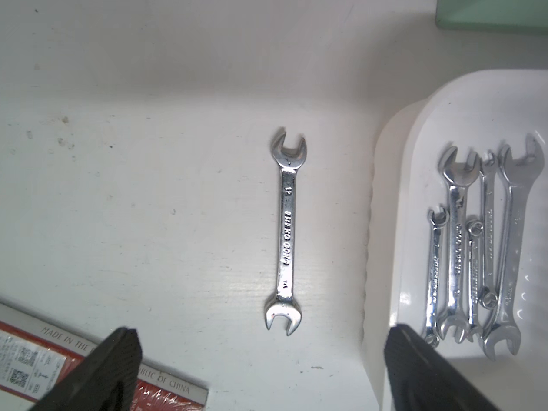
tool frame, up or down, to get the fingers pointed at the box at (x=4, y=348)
down
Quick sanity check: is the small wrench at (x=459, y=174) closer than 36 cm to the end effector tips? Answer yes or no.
Yes
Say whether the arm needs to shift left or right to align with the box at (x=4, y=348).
left
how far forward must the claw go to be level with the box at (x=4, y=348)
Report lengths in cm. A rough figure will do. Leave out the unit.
7
